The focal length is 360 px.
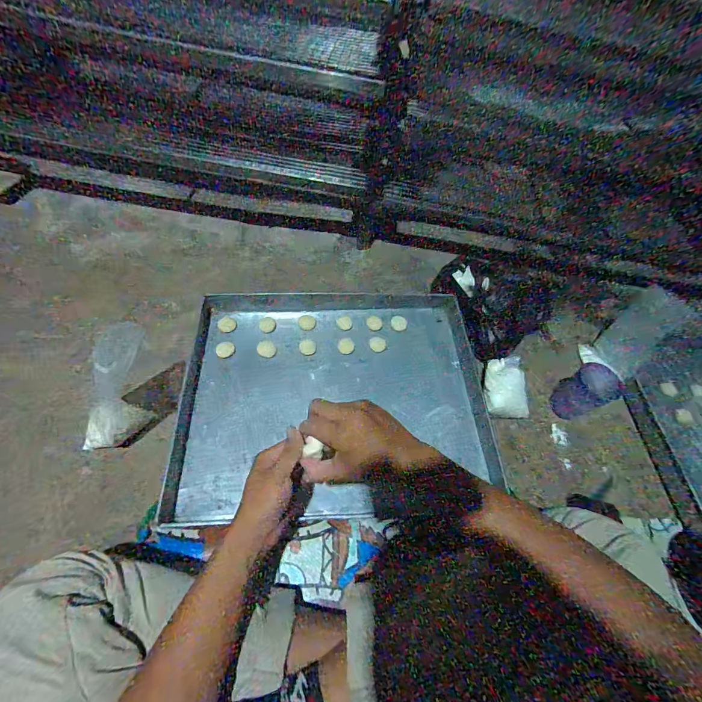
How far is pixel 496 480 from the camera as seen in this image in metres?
0.599

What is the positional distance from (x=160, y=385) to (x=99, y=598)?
372 millimetres

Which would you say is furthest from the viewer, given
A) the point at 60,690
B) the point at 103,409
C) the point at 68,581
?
the point at 103,409

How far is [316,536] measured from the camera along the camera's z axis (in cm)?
53.5

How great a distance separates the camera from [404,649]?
36.9cm

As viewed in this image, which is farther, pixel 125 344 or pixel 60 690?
pixel 125 344

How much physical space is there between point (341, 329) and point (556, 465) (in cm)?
45.5

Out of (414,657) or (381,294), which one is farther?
(381,294)

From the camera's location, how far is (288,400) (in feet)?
2.150

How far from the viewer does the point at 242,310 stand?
73.3cm

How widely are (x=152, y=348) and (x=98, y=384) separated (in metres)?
0.109

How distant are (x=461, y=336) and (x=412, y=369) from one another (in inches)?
4.64

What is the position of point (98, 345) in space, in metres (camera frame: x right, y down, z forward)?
(-0.443, -0.009, 0.629)

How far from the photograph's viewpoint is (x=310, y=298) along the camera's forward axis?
2.514 feet

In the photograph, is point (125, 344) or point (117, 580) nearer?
point (117, 580)

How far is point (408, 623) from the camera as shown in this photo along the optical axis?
37.9cm

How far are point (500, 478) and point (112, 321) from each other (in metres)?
0.743

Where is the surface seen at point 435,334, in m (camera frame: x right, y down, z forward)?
(0.175, -0.034, 0.745)

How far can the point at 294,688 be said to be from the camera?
1.217ft

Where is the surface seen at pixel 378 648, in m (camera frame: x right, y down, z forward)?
(0.029, 0.312, 0.376)

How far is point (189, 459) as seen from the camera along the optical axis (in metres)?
0.573

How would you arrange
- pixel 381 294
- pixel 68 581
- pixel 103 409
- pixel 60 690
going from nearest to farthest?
pixel 60 690
pixel 68 581
pixel 103 409
pixel 381 294

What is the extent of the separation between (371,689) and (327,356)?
19.11 inches
